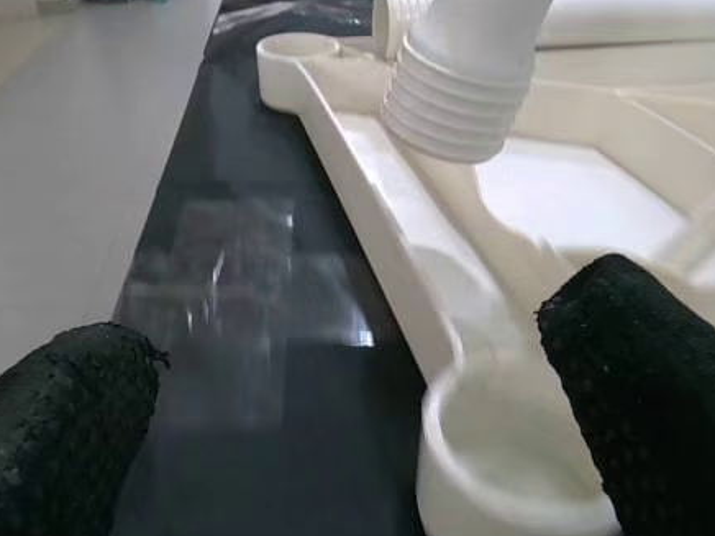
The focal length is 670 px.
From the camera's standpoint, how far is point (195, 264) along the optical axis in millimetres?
295

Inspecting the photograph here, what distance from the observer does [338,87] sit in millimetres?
410

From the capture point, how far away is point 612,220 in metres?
0.323

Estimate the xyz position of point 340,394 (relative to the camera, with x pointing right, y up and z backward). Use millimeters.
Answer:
(-6, -45, -233)

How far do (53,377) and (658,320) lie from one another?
0.234 feet

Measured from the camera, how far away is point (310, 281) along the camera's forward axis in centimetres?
28.9

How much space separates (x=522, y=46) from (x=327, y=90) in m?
0.217

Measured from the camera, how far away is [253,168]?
0.377m

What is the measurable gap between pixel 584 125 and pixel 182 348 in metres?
0.266

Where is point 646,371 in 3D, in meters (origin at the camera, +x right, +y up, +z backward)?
(0.033, -0.012, -0.079)

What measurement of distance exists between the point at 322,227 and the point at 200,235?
0.059 metres

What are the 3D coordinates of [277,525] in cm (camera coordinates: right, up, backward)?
(-2.3, -7.4, -18.7)

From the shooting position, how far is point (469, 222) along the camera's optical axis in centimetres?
30.3

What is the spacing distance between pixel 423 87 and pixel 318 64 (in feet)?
0.681

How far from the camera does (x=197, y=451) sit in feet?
0.678

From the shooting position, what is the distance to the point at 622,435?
8.2 centimetres

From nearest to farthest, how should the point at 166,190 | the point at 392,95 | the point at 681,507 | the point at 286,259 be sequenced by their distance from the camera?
the point at 681,507, the point at 392,95, the point at 286,259, the point at 166,190

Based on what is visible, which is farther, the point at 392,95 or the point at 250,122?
the point at 250,122

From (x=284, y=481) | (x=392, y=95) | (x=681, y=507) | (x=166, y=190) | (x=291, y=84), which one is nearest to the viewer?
(x=681, y=507)

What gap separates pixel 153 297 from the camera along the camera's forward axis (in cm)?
27.3

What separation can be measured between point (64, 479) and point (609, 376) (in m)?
0.065

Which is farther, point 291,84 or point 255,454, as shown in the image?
point 291,84

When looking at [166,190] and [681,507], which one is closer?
[681,507]
